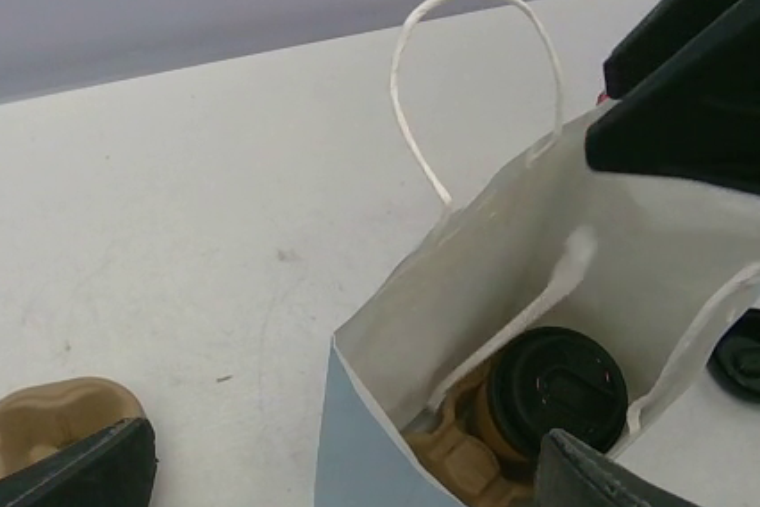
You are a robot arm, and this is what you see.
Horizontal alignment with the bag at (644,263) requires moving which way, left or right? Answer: Right
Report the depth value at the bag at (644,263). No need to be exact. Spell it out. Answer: Thirty-nine centimetres
